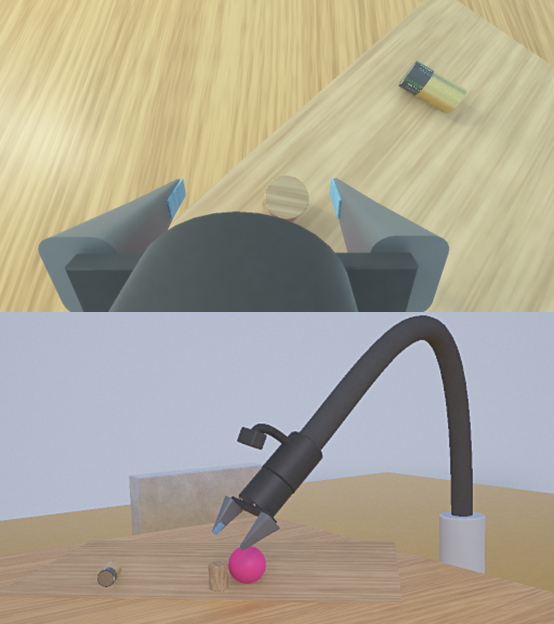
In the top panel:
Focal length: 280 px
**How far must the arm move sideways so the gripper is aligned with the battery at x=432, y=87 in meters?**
Right: 0.145 m

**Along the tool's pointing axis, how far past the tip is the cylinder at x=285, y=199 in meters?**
About 0.029 m

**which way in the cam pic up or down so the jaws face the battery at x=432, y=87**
Up

